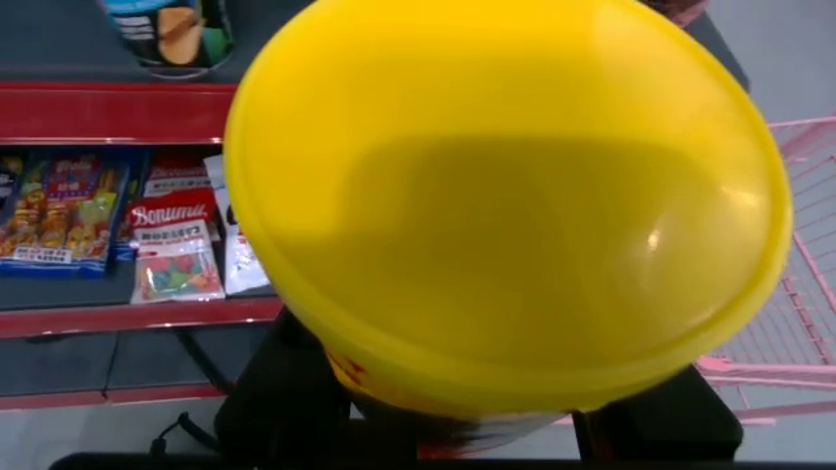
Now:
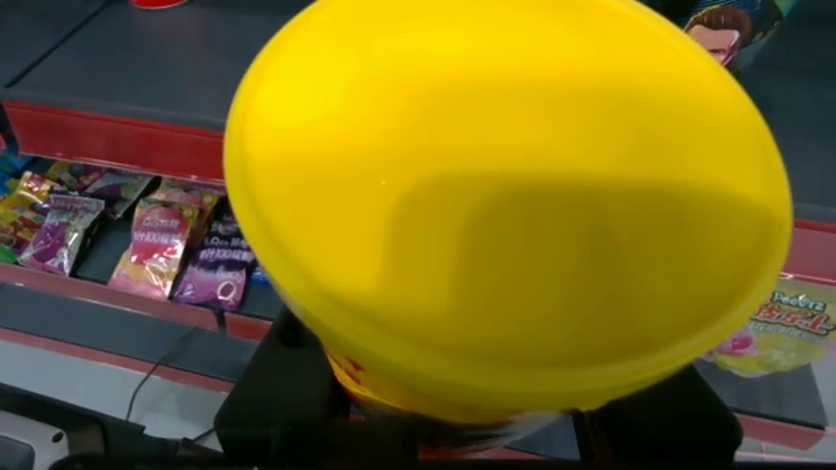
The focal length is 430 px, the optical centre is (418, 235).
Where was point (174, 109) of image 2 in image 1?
out of view
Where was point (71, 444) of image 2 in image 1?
out of view
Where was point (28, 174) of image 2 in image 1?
out of view
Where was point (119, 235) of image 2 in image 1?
out of view
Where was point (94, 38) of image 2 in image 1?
out of view
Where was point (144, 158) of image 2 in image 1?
out of view
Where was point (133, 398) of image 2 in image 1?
out of view
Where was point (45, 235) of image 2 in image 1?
out of view
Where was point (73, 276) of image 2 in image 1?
out of view
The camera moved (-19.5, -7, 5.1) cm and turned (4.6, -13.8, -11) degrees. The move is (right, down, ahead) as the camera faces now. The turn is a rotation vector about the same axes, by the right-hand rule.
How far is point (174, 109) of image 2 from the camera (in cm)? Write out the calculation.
In image 1: out of view, so can't triangulate
Depth by eye ≈ 30.8 cm
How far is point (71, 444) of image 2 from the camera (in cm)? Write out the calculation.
In image 1: out of view, so can't triangulate
Depth by eye ≈ 33.8 cm
